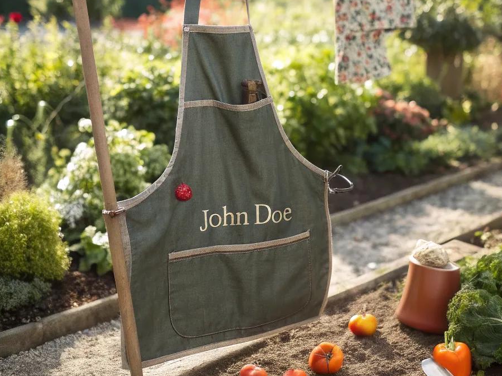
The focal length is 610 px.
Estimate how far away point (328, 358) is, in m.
2.746
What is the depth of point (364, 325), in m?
3.111
